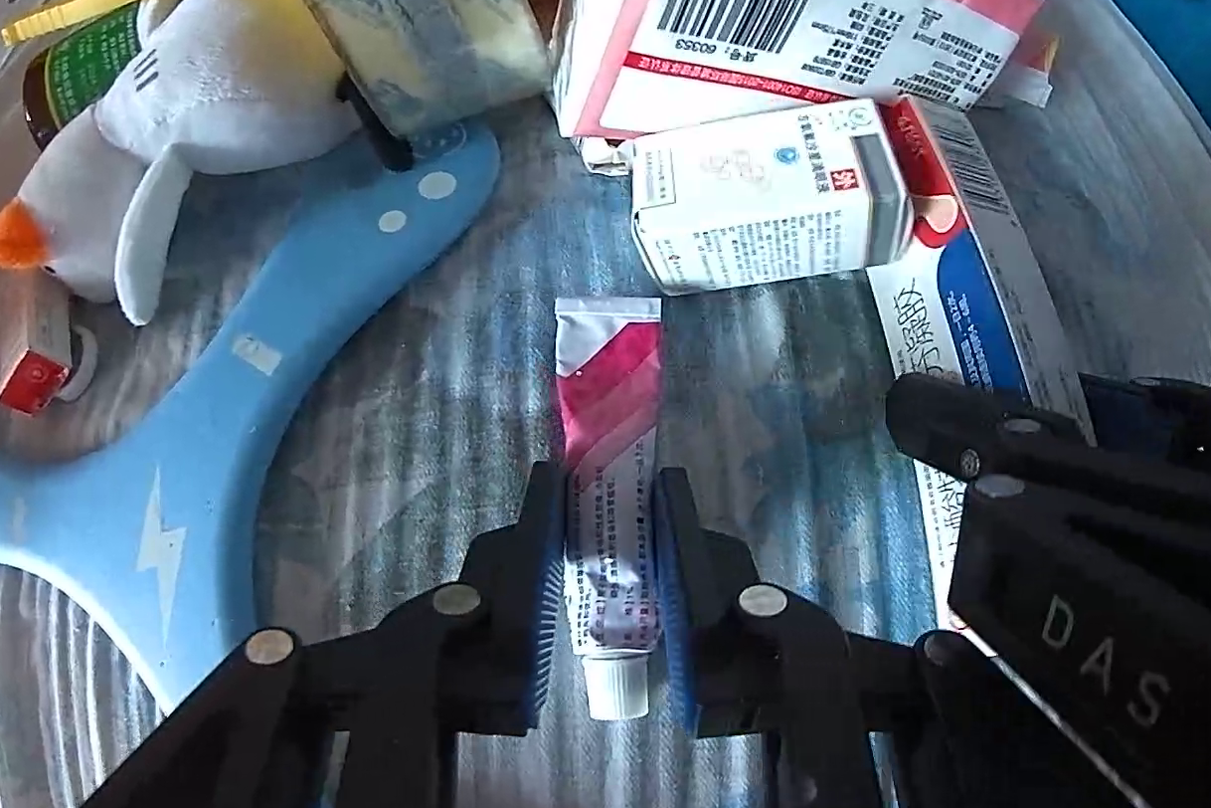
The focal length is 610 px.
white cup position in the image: Not in view
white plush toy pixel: (207,113)
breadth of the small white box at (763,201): 4.0cm
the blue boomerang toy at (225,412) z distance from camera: 12.1cm
